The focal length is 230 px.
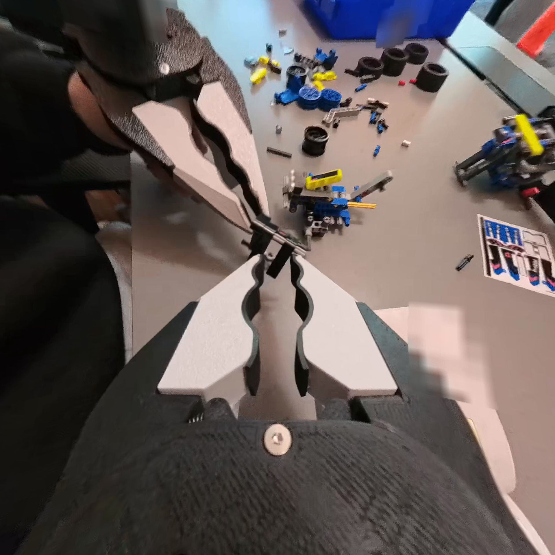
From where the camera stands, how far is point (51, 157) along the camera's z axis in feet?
0.778

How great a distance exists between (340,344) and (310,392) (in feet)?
0.061

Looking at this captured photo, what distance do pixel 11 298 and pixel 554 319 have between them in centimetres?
44.6

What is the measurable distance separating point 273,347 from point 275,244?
0.095 m

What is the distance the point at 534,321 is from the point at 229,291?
0.288 metres

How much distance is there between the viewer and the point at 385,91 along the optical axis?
0.371m

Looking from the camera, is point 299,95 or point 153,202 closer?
point 153,202

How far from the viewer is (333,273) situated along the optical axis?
0.222m

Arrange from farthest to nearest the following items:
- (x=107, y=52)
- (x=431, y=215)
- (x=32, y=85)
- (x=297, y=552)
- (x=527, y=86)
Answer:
(x=527, y=86) > (x=431, y=215) > (x=32, y=85) > (x=107, y=52) > (x=297, y=552)

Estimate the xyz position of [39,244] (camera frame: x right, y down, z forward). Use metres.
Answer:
(-0.201, -0.028, 0.196)

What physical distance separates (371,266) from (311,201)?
86mm

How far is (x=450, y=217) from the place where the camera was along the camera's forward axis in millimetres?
266

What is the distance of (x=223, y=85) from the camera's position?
0.538 ft

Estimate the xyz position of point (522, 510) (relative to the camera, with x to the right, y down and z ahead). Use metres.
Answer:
(0.163, 0.155, 0.155)

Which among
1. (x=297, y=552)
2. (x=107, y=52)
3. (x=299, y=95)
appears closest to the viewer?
(x=297, y=552)

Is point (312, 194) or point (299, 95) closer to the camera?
point (312, 194)

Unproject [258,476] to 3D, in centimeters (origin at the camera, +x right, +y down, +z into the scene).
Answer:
(-0.4, 3.8, 4.4)

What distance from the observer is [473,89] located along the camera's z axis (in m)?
0.398

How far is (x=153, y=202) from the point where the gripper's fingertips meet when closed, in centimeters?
16.5

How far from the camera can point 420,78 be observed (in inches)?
14.87

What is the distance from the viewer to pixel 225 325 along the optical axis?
0.272 ft

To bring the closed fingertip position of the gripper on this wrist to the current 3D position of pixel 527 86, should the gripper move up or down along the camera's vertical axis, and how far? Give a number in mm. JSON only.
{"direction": "up", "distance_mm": 330}

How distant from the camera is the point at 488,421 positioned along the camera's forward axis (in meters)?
0.162

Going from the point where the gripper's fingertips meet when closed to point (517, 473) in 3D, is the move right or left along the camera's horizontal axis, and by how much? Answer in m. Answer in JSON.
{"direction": "right", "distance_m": 0.169}

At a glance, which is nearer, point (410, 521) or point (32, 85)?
point (410, 521)

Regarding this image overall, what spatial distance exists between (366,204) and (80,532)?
10.01 inches

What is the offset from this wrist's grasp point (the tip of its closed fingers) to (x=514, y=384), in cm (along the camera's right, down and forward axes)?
(19.4, 10.2, 3.8)
